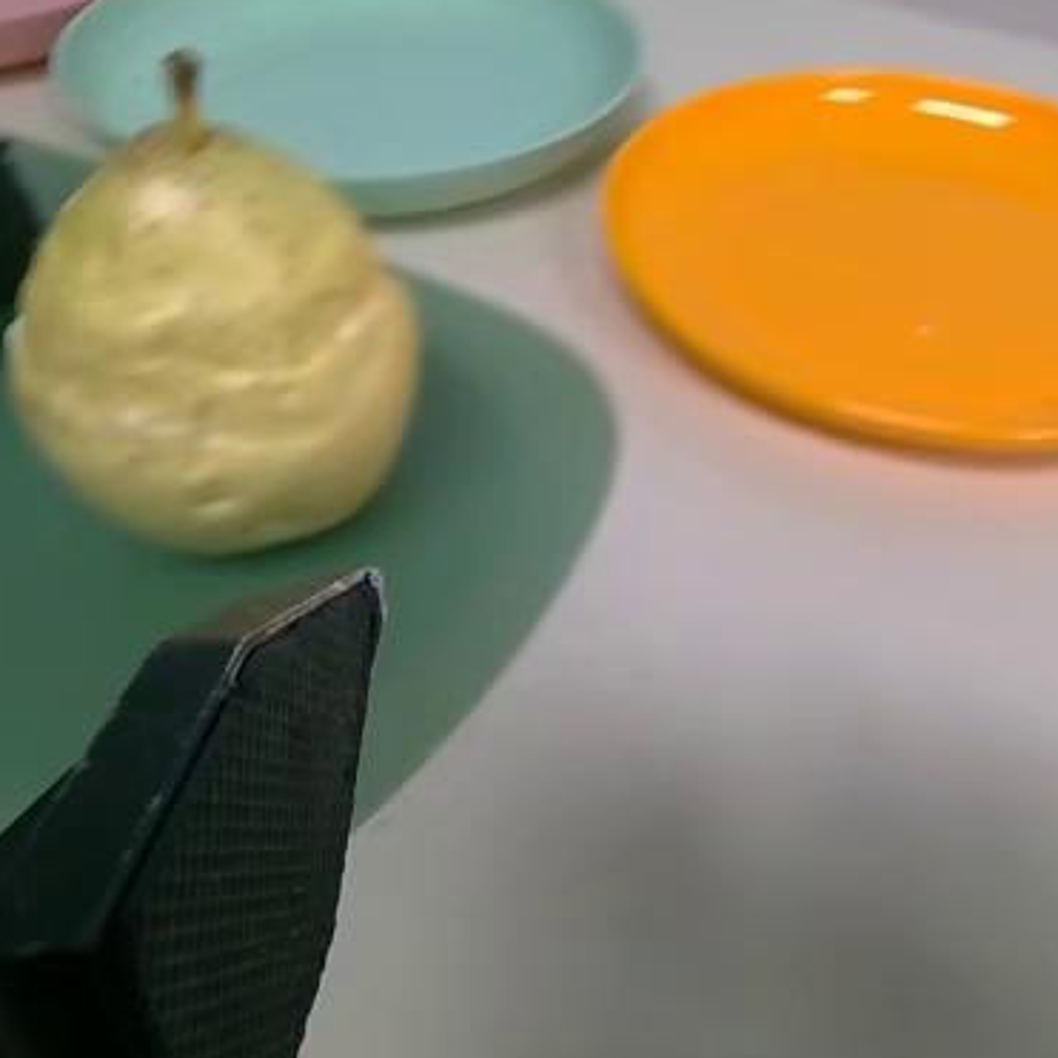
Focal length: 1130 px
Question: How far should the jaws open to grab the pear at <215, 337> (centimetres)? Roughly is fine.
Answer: ~7 centimetres.

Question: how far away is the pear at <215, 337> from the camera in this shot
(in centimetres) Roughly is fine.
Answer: ~19 centimetres.

